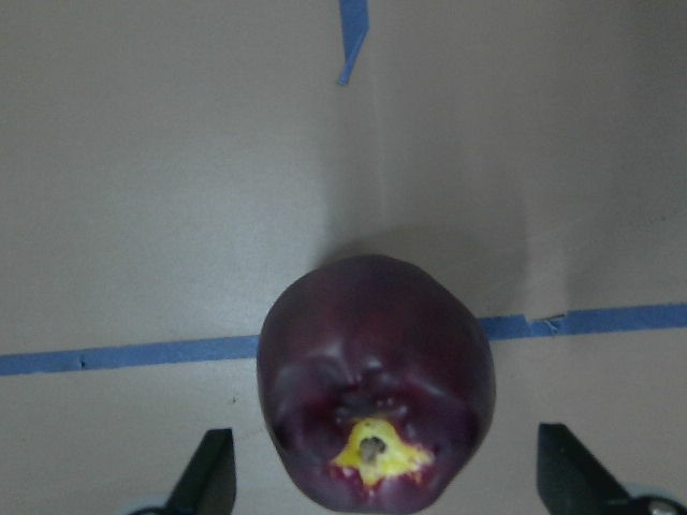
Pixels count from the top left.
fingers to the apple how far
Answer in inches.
About 1.7 inches.

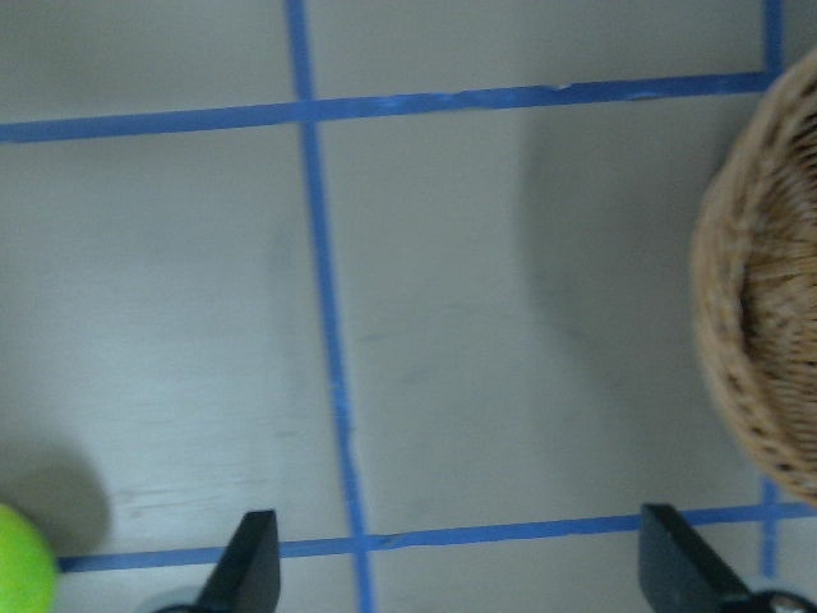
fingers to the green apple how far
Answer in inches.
About 10.3 inches.

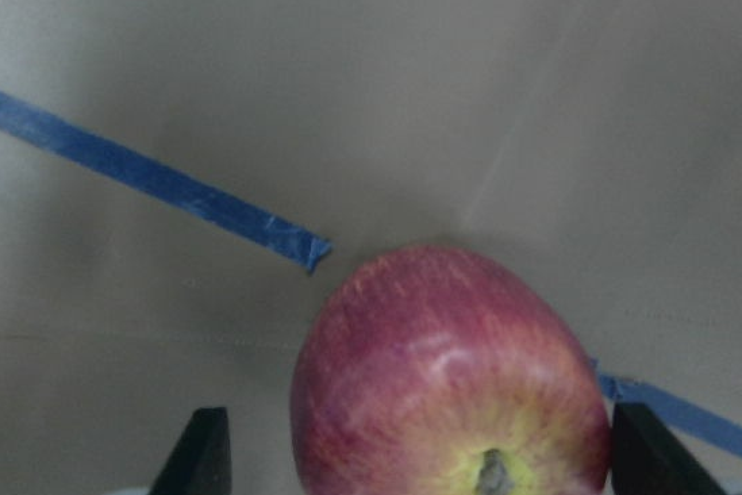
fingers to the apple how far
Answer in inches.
About 1.4 inches.

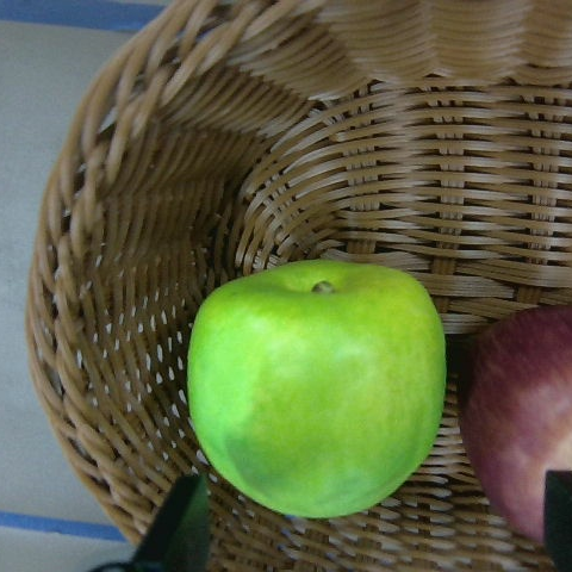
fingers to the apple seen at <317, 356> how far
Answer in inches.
About 1.6 inches.

